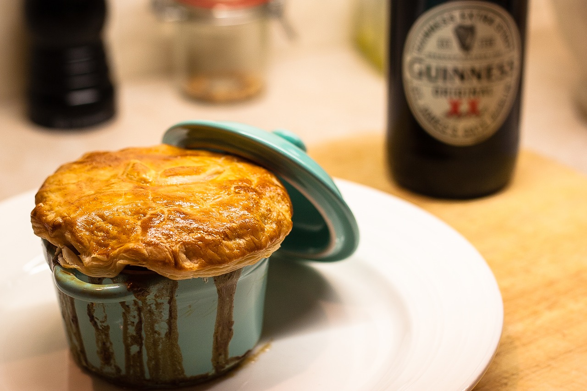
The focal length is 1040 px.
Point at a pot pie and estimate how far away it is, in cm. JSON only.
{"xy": [161, 213], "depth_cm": 46.3}
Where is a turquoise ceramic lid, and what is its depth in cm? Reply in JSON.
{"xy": [295, 173], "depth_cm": 50.6}
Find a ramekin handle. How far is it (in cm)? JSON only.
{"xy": [89, 288], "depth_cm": 44.5}
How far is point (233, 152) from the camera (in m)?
0.521
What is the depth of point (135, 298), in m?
0.453
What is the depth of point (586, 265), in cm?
60.2
